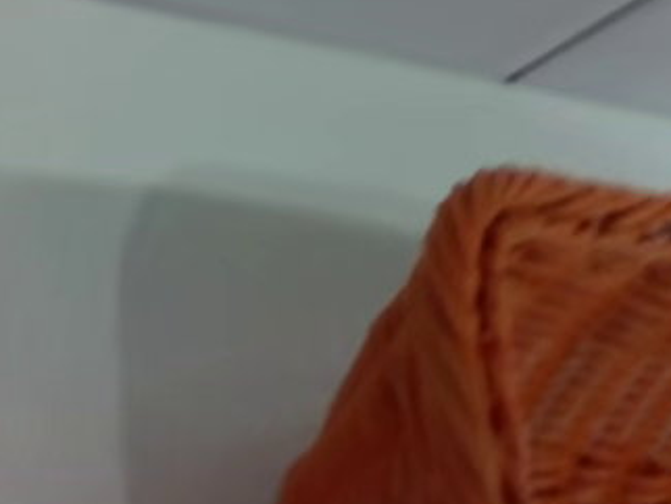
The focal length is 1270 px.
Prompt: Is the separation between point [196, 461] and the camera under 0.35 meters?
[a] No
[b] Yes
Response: [b]

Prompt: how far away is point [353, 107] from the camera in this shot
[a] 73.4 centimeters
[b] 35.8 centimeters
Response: [b]

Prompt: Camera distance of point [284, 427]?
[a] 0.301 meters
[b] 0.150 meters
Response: [a]

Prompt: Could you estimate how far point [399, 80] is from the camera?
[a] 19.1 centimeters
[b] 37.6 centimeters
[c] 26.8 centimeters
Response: [b]

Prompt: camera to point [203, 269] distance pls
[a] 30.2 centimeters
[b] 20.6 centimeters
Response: [a]

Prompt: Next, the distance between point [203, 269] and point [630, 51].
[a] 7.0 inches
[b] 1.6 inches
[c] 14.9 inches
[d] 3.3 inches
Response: [a]

